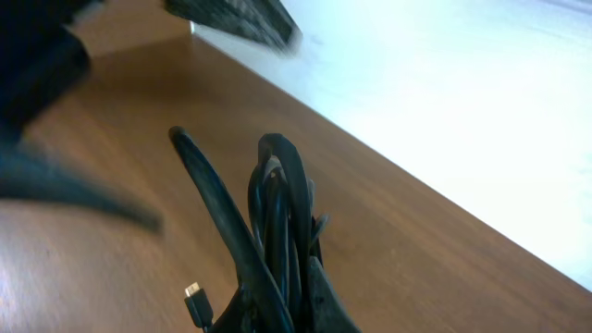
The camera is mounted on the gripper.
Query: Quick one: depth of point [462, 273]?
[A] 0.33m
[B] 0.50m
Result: [B]
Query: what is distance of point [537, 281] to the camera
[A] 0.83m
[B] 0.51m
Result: [B]
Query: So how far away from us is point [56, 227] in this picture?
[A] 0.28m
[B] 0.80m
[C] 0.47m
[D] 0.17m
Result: [C]
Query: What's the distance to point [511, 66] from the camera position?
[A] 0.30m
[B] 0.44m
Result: [B]
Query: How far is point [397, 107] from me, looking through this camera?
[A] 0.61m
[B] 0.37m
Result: [A]
